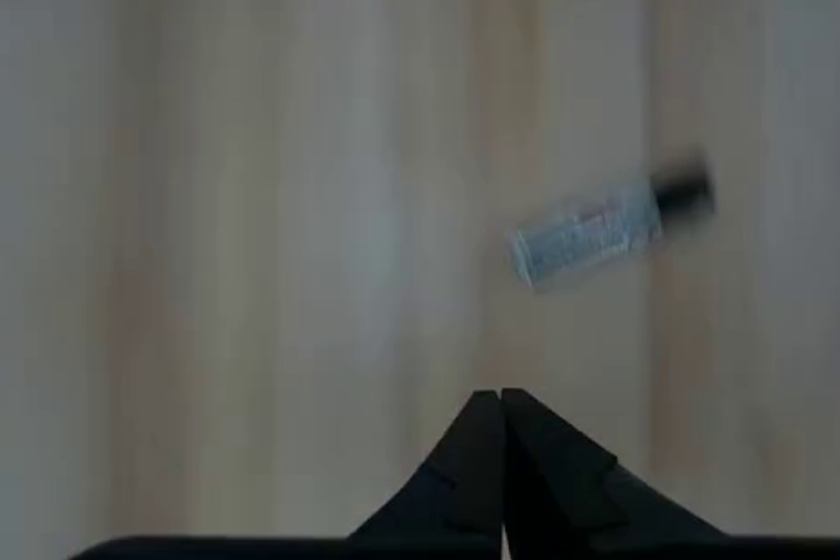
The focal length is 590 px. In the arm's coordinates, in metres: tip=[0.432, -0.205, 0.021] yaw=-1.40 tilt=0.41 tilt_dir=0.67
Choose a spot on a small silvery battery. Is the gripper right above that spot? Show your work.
Small silvery battery: at (610, 225)
Where the gripper would land: (502, 393)
Error right in the picture: about 0.024 m
Error up in the picture: about 0.038 m
Picture right, in the arm's axes = (cos(yaw), sin(yaw)) = (cos(-1.40), sin(-1.40)) = (0.170, -0.985)
Picture up, in the arm's axes = (-sin(yaw), cos(yaw)) = (0.985, 0.170)
Move = error right * picture right + error up * picture up = 0.024 * (0.170, -0.985) + 0.038 * (0.985, 0.170) = (0.042, -0.017) m
Target = tip + move = (0.432, -0.205) + (0.042, -0.017) = (0.474, -0.222) m
Length of the move = sqrt(0.042^2 + (-0.017)^2) = 0.045 m
Lined up (within 0.02 m)? 0.045 >= 0.02, so no
